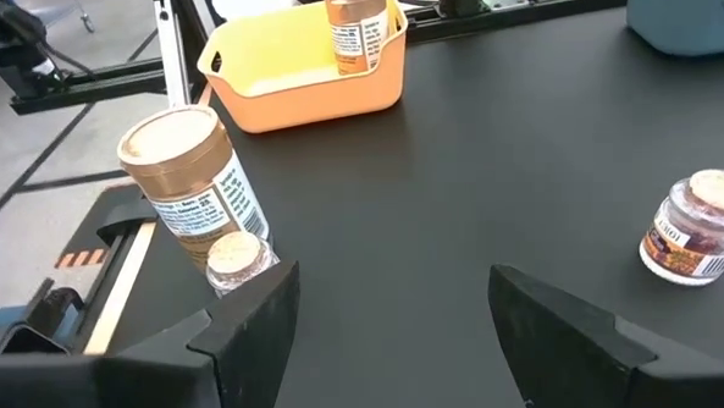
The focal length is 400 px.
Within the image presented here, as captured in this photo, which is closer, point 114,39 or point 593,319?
point 593,319

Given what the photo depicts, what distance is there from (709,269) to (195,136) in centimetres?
29.3

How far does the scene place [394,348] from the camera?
0.23 m

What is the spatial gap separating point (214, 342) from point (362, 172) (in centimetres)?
29.2

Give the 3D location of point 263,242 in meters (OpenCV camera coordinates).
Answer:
(-0.056, 0.022, 0.226)

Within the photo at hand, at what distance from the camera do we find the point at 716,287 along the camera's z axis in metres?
0.22

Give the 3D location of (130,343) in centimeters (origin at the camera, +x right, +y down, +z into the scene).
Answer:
(-15.4, 9.3, 25.9)

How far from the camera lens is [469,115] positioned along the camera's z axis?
0.39 m

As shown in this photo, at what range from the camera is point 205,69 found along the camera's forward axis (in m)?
0.37

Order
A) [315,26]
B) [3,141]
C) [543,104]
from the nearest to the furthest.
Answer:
[543,104], [315,26], [3,141]

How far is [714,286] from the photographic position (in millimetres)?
225

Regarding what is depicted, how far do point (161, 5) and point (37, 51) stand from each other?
203 mm

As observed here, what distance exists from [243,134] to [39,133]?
2697 millimetres

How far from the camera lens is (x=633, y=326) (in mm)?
70

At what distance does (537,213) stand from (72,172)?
2.35 m

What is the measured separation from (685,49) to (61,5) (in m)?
4.76

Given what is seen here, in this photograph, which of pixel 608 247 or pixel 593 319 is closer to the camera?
pixel 593 319

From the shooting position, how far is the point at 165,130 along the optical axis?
0.748 ft

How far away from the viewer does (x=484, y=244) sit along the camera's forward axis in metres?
0.27

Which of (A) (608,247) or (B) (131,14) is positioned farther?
(B) (131,14)

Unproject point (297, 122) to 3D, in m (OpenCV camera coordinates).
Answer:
(-0.067, -0.084, 0.409)

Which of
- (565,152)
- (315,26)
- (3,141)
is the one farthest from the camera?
(3,141)

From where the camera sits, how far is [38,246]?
1.63m
